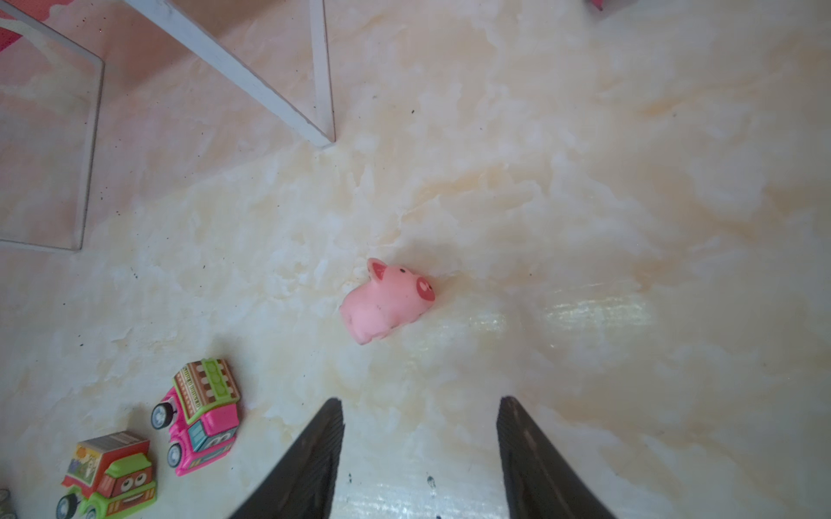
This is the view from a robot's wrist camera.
**Question:** Suppose the pink car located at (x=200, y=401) and the pink pig swapped spots. In the image, which side of the pink pig would the pink car then be on: left or right?
**Answer:** Right.

**Question:** Counting pixel columns from the left edge, does the pink car sit in a lower-numbered column than the pink pig?
**Answer:** Yes.

